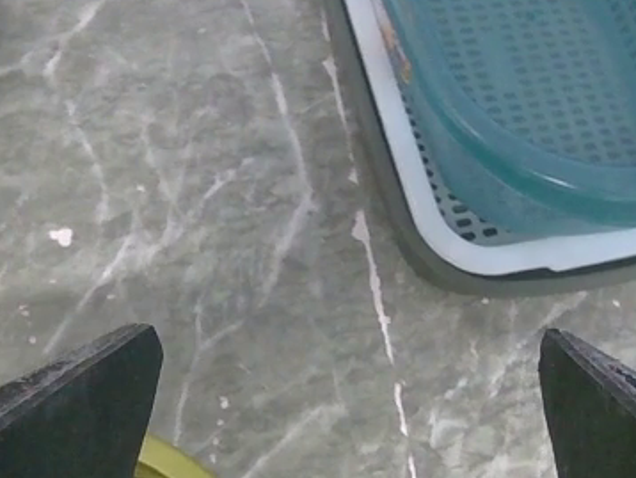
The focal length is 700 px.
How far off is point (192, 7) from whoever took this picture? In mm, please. The camera is 486 millimeters from point (192, 7).
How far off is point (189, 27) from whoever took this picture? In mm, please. The camera is 480 millimeters from point (189, 27).
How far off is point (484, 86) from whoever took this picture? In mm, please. The camera is 493 millimeters from point (484, 86).
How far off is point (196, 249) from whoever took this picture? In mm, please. The camera is 425 millimeters from point (196, 249).
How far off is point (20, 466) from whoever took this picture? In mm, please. The camera is 95 millimeters from point (20, 466).
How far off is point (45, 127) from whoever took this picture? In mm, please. The camera is 441 millimeters from point (45, 127).
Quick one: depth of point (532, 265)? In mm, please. About 334 millimeters from the camera.
